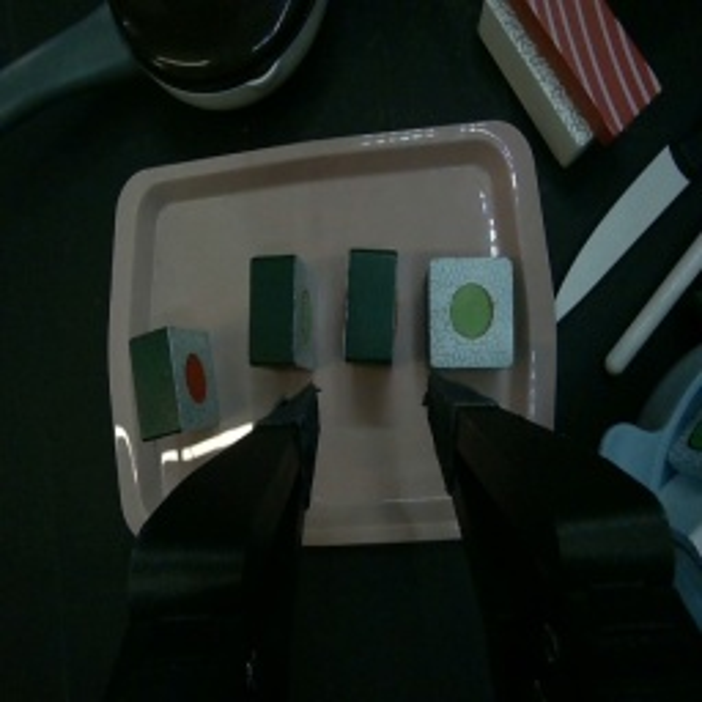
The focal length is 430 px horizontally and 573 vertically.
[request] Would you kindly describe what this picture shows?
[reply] A dimly lit view from above shows a dark two-jawed gripper over a pale tray of blocks, with a knife, a pan-like item and other objects around it on a dark surface.
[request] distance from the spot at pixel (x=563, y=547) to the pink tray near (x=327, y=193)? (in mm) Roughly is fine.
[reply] about 175mm
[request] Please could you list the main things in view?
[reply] Tray, blocks, gripper jaws, knife, pan-like item, striped red block, light blue object
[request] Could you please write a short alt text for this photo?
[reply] Green-sided blocks rest on a pale tray beneath a pair of dark gripper jaws.
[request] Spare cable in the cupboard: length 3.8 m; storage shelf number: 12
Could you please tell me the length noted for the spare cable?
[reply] 3.8 m
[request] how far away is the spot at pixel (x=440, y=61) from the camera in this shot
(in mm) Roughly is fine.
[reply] about 214mm
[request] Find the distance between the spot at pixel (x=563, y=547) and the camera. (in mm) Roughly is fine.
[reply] about 70mm
